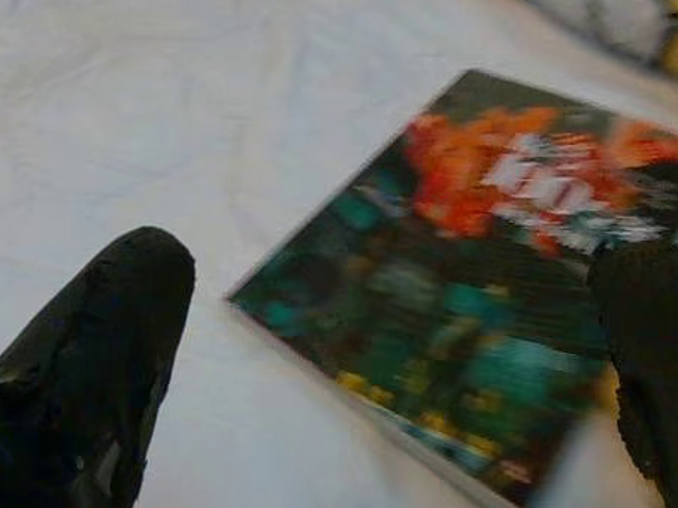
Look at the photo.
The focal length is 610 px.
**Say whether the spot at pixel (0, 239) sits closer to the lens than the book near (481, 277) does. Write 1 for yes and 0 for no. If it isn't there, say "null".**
0

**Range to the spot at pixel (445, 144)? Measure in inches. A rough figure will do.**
13

